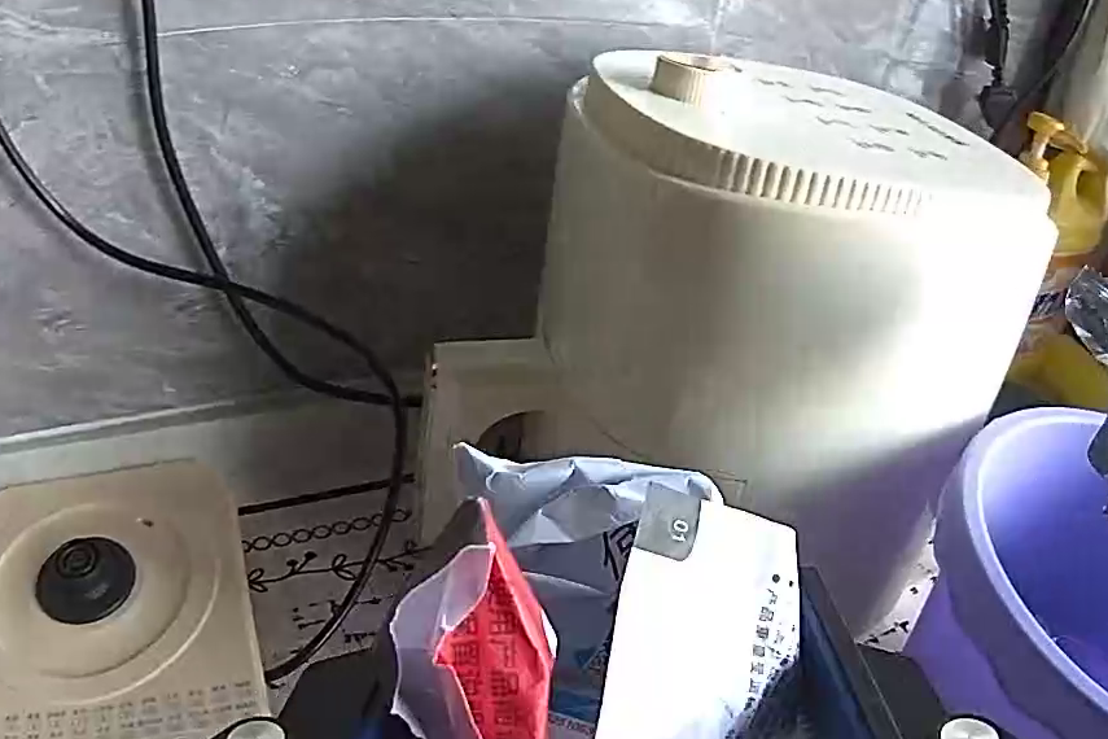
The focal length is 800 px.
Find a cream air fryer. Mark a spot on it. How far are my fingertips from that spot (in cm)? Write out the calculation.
Where the fingertips would meet: at (606, 596), depth ≈ 13.1 cm
Cream air fryer: at (787, 291), depth ≈ 25.8 cm
Forward = object depth - fingertip depth = 25.8 - 13.1 = 12.7 cm
Right of the fingertips ≈ 5.9 cm
Down from the fingertips ≈ -6.7 cm
Distance = sqrt(forward^2 + right^2 + down^2) = sqrt(12.7^2 + 5.9^2 + (-6.7)^2) = 15.5 cm
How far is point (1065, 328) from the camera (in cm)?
65.6
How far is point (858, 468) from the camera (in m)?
0.307
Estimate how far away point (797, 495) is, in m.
0.308
